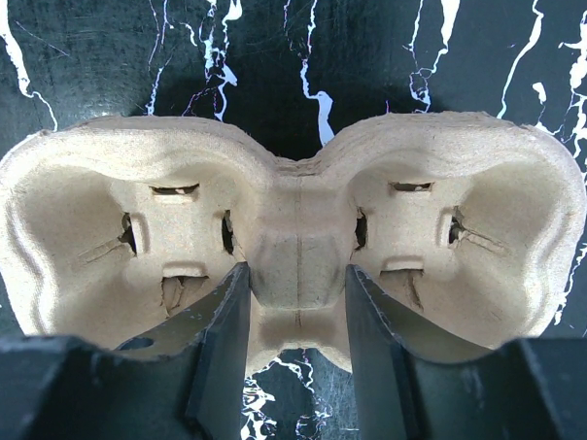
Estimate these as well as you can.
How far is the spot at pixel <152, 15> from where the picture was taken? Report lengths in inches.
6.7 in.
Please identify which of the spot at pixel <119, 193> and the spot at pixel <435, 102> is nearest the camera.
The spot at pixel <119, 193>.
How far does the camera sit from the spot at pixel <374, 156>? Report lengths in inches.
4.9 in.
For this image, determine the depth of the spot at pixel <505, 55>. Report lengths in inches.
7.1 in.
is the spot at pixel <197, 219> closer than 3 in to the camera
Nope.
